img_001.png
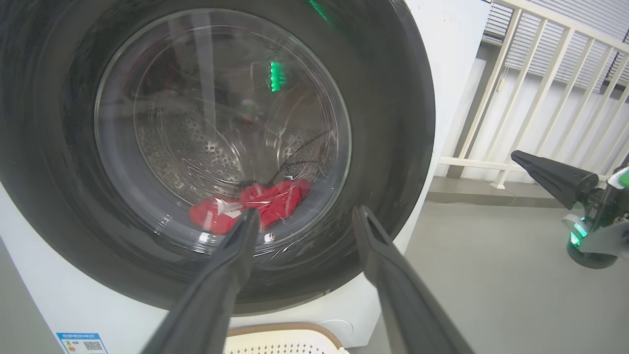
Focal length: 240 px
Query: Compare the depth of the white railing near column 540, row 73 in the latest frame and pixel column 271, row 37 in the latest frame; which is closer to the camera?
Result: Pixel column 271, row 37 in the latest frame.
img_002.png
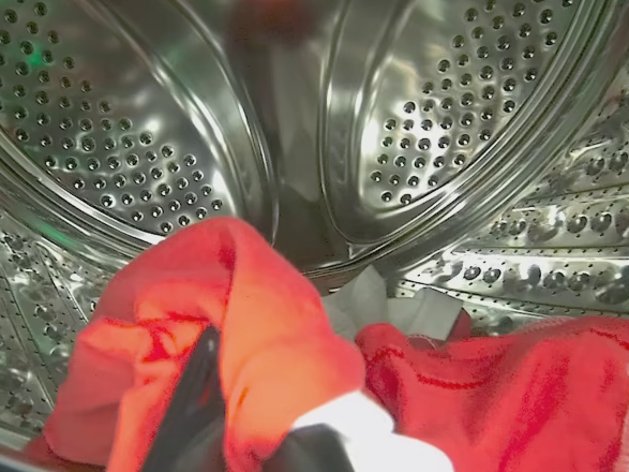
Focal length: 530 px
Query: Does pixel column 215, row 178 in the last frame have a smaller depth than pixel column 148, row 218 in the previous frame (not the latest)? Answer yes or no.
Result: No.
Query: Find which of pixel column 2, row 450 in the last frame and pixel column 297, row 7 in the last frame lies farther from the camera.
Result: Pixel column 297, row 7 in the last frame.
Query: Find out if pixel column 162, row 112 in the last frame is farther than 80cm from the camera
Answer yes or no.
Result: No.
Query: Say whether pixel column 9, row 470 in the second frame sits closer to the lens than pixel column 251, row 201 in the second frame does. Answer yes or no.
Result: Yes.
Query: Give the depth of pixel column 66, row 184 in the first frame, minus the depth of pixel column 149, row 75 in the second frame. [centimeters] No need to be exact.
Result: -11cm.
